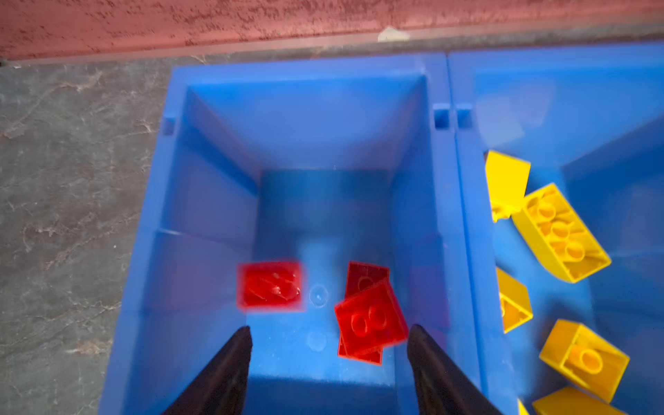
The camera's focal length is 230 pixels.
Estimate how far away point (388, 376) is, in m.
0.183
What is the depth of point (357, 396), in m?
0.182
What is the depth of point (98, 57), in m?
0.296
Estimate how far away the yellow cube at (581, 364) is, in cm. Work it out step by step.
Physical size ≈ 3.4 cm
Opposite edges: (570, 381), (600, 337)
Size in pixels = √((600 − 570)² + (381 − 337)²) = 53 px
Distance from the camera = focal length × physical size / size in pixels = 230 × 3.4 / 53 = 14.8 cm
